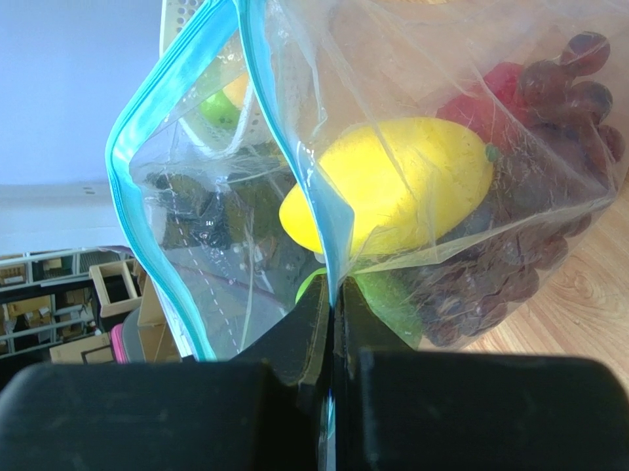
How far does the point at (x=349, y=309) lie from the point of view of this shot, in inches? -> Around 4.2 inches.
What is the distance between the camera and the point at (x=606, y=152), in inches? -> Around 9.4 inches.
Could you tell me how far apart the point at (x=606, y=152) and the point at (x=349, y=309) really are, in inches? -> Around 8.7 inches.
